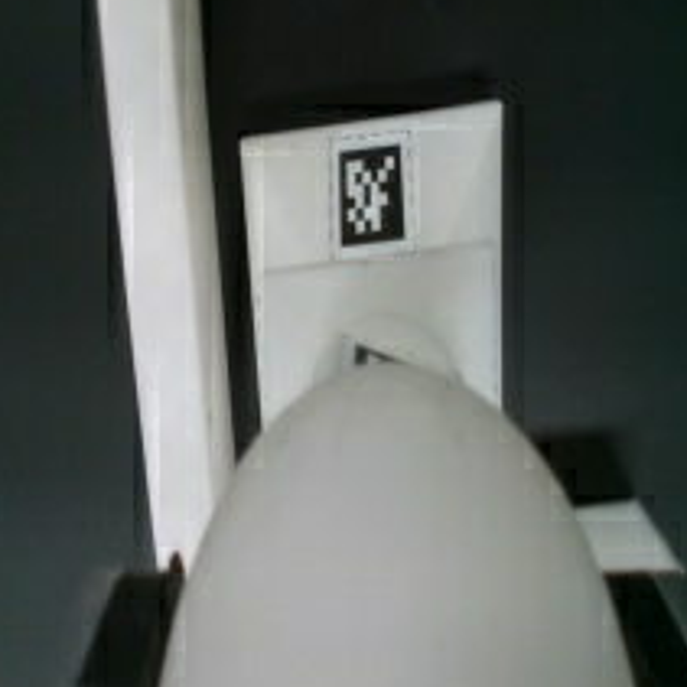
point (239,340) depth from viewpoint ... 19.0 centimeters
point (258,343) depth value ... 18.7 centimeters
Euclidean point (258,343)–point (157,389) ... 3.7 centimeters
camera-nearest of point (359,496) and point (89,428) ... point (359,496)
